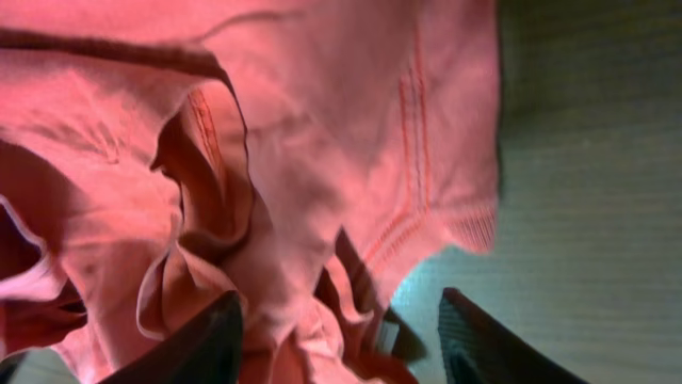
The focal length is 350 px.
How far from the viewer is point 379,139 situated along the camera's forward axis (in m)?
0.117

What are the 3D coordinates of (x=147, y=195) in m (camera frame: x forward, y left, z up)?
(0.142, 0.078, -0.002)

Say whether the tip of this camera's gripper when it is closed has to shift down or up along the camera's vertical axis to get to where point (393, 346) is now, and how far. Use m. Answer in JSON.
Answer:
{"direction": "down", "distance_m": 0.050}

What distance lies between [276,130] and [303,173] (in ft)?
0.056

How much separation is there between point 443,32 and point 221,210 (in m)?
0.099

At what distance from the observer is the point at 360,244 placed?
5.71 inches

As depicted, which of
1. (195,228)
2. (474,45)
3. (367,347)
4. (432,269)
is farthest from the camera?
(367,347)

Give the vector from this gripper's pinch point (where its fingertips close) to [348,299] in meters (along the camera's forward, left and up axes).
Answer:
(0.056, -0.005, -0.012)

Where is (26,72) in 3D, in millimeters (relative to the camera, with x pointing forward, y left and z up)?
(122, 111, 42)

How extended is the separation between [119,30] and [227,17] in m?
0.043

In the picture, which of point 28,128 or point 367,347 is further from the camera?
point 367,347

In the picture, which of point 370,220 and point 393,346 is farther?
point 393,346

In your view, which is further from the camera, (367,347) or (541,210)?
(367,347)

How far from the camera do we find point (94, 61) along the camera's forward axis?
12.1 centimetres

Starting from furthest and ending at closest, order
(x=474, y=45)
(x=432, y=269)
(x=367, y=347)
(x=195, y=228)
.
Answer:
(x=367, y=347), (x=432, y=269), (x=195, y=228), (x=474, y=45)

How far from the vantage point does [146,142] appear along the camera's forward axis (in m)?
0.120

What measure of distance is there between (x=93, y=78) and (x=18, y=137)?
0.051 metres

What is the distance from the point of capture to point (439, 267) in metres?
0.152

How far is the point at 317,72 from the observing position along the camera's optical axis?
108 millimetres

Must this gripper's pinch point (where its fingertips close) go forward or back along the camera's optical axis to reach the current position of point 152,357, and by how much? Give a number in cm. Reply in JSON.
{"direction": "back", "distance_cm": 3.5}

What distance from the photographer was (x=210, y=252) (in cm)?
13.1

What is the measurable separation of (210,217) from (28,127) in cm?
7.7

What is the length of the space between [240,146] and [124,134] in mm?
40

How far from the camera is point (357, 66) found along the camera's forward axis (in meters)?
0.105

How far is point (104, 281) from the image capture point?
0.501 feet

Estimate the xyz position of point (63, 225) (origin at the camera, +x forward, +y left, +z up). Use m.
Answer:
(0.155, 0.125, -0.016)

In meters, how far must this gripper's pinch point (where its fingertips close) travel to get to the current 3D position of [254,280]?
0.047
